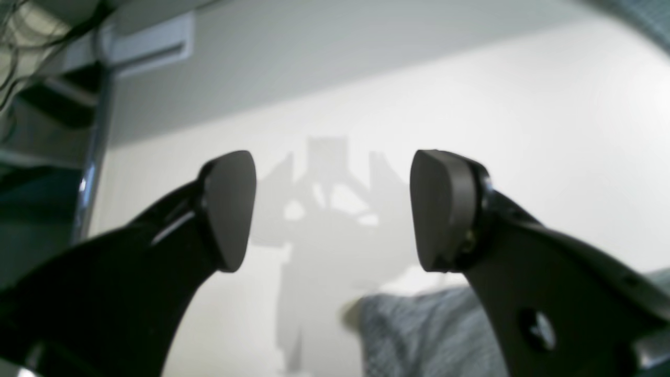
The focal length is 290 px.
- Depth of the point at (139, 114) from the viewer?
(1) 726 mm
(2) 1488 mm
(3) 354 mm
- 3
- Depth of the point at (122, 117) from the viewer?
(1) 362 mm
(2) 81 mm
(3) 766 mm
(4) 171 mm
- 1
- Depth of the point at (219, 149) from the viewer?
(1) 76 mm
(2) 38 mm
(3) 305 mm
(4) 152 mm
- 3
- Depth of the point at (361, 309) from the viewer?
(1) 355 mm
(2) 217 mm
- 2
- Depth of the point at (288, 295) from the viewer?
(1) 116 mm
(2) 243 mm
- 2
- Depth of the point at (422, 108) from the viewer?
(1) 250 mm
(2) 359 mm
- 1
